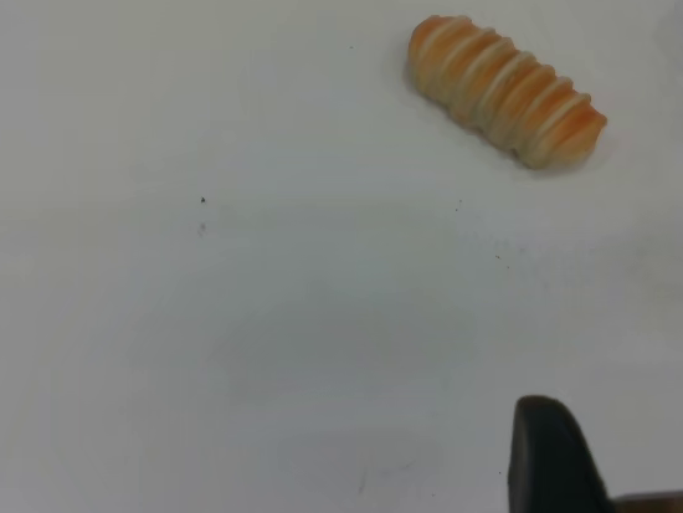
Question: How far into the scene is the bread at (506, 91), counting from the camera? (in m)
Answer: I'd say 0.495 m.

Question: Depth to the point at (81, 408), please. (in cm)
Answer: I'd estimate 43.9 cm.

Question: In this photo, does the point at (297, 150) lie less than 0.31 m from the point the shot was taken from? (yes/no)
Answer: No.

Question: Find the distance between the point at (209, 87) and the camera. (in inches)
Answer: Its depth is about 21.5 in.

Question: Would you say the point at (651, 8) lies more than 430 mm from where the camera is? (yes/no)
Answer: Yes.

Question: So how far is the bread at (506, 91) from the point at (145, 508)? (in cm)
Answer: approx 33.3 cm

